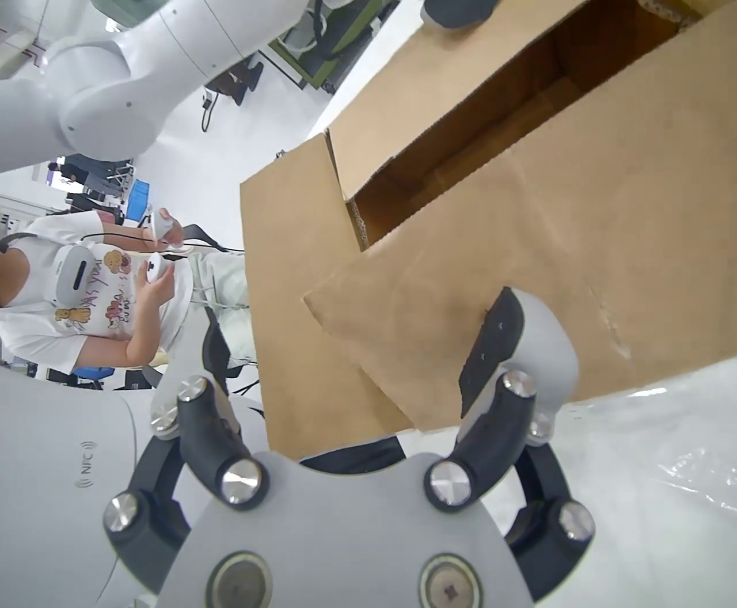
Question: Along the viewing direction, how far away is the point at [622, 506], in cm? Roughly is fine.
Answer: Estimated at 21 centimetres.

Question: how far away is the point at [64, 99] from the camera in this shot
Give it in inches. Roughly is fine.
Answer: Estimated at 10 inches.

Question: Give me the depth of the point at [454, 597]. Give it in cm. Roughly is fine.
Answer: That's 4 centimetres.

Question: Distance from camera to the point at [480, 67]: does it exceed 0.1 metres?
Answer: yes

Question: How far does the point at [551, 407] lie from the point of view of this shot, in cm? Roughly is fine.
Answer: 8 centimetres.

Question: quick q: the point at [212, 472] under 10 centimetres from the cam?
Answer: yes

